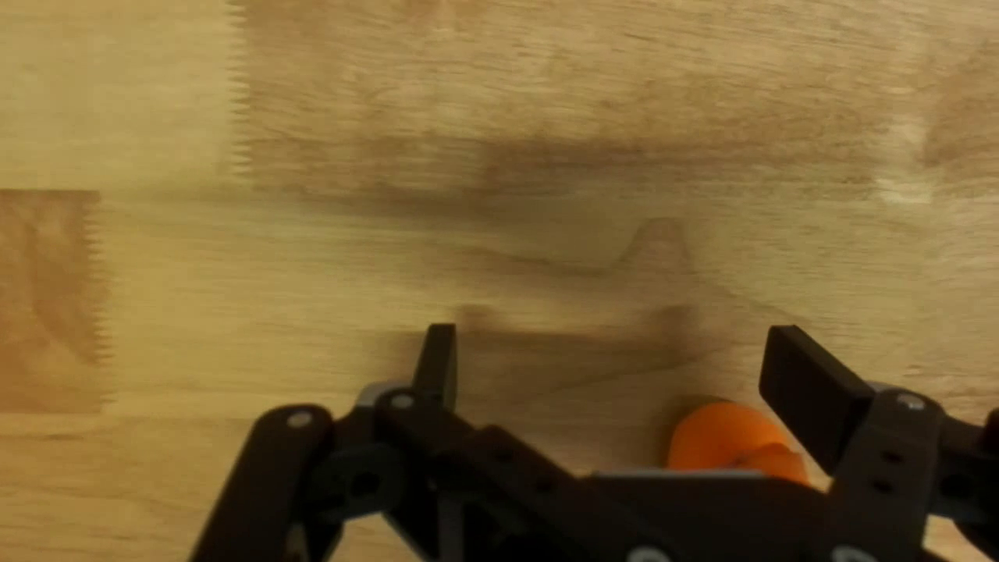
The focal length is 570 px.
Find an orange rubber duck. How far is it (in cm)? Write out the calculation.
Location: (722, 440)
Opposite edges: (674, 432), (791, 447)
Size in pixels = √((791 − 674)² + (447 − 432)²) = 118 px
Physical size ≈ 3.7 cm
Depth = focal length × physical size ÷ size in pixels = 570 × 3.7 ÷ 118 = 17.9 cm
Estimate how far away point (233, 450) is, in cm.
20.2
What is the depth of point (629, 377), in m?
0.19
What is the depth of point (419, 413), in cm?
11.1
